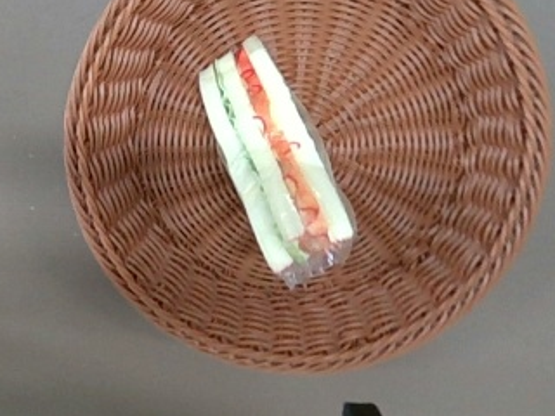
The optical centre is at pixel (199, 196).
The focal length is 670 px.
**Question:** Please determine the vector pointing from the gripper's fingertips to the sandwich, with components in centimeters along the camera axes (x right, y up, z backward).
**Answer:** [5.4, 6.9, -20.8]

